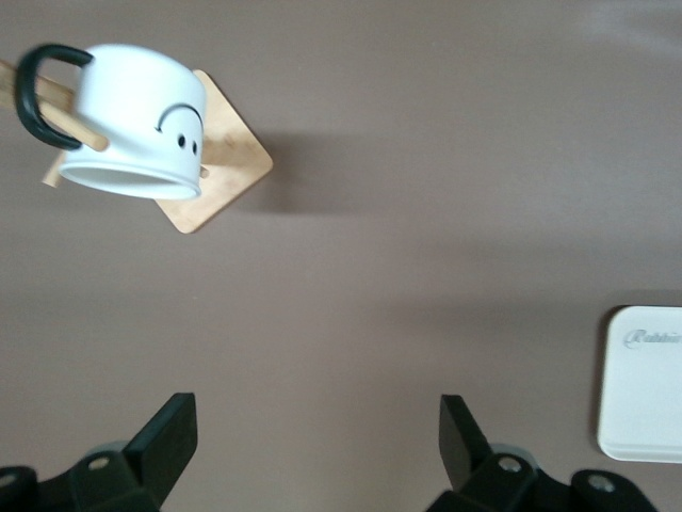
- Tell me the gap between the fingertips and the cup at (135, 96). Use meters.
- 0.243 meters.
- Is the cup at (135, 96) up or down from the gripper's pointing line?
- Up.
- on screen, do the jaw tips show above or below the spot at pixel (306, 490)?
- Above.
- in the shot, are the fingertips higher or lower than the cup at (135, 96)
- Lower.
